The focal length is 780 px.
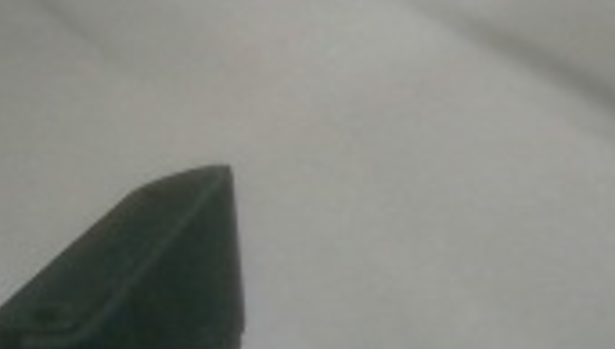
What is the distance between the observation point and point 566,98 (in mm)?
232

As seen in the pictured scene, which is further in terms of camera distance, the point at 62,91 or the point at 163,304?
the point at 62,91

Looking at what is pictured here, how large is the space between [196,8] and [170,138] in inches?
2.84

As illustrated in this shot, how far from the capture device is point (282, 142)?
23.4 centimetres

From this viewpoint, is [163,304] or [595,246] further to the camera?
[595,246]

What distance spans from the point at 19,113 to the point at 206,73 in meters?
0.06

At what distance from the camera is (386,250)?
7.77 inches

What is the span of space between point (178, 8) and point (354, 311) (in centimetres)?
15.4

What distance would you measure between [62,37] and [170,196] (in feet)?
0.71

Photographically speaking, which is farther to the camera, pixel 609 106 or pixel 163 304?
pixel 609 106

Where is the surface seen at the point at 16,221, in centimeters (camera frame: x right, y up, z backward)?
(-7.4, -1.2, -22.4)

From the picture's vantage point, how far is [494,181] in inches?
8.25

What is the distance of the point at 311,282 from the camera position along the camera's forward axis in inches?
7.64

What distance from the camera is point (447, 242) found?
0.20 meters

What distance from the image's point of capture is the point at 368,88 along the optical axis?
24.7 cm

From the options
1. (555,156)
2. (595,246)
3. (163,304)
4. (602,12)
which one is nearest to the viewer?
(163,304)

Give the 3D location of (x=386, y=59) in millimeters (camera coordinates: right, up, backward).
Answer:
(27, 38, -257)

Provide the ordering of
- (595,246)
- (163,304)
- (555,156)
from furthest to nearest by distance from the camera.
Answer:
1. (555,156)
2. (595,246)
3. (163,304)

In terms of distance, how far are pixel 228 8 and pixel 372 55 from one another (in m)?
0.06

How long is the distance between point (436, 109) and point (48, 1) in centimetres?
15.6

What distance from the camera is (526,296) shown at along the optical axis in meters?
0.18

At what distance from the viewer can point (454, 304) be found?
18.3 centimetres

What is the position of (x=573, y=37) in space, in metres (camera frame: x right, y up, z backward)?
(0.091, 0.047, -0.254)
